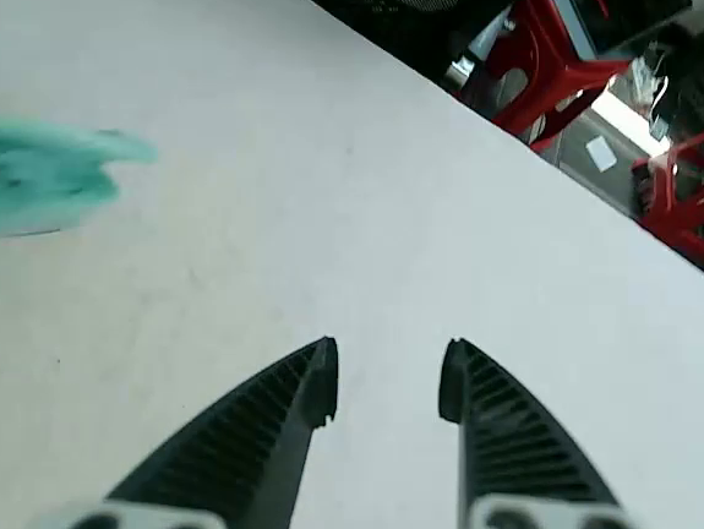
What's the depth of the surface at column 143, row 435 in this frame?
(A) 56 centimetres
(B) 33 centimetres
B
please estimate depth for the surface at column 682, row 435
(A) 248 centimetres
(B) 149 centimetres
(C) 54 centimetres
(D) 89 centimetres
C
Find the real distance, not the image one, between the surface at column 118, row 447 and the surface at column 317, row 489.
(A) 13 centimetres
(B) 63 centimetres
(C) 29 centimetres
A
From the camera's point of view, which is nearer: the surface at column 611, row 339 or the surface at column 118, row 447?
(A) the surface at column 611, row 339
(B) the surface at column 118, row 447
B
